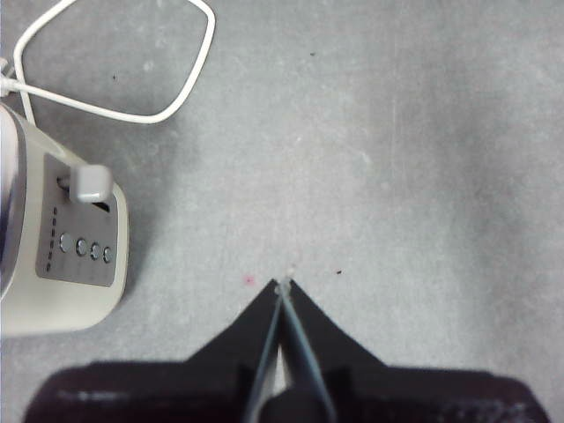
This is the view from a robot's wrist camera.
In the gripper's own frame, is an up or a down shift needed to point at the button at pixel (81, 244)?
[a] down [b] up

a

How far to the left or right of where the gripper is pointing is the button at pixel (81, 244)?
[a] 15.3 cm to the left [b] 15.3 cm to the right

a

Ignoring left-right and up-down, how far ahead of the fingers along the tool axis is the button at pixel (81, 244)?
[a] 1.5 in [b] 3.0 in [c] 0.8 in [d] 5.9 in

d

